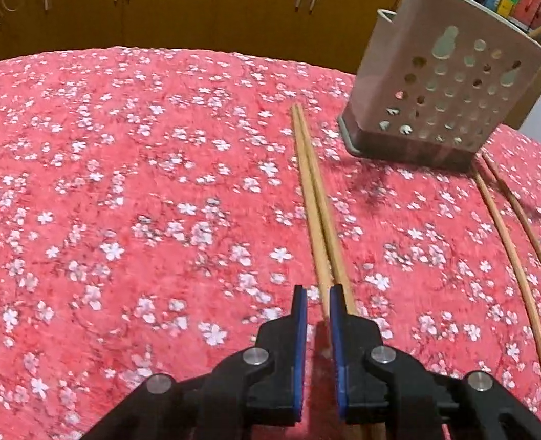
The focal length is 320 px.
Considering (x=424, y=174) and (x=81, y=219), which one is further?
(x=424, y=174)

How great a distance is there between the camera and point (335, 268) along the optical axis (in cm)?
16.7

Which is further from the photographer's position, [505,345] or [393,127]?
[393,127]

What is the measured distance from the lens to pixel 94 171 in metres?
0.185

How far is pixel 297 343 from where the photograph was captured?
0.086 m

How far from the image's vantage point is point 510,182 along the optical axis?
264mm

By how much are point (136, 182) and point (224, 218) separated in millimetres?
64

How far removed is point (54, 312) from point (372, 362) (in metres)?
0.146

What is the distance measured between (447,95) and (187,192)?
7.56 inches

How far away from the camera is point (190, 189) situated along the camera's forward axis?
0.188 meters

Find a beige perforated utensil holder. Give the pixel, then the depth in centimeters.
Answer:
(452, 88), 18.5 centimeters

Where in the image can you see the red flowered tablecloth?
[114, 191]

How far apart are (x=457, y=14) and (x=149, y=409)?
23.0 centimetres

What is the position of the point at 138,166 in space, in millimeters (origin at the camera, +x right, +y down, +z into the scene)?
(-88, -34, 193)

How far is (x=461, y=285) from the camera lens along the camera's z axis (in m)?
0.171

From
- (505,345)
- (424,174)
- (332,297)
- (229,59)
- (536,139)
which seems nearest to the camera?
(332,297)

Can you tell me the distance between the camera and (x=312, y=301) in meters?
0.155

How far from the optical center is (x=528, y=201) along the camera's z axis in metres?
0.251

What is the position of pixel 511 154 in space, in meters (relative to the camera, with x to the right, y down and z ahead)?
(0.302, -0.085, 0.308)
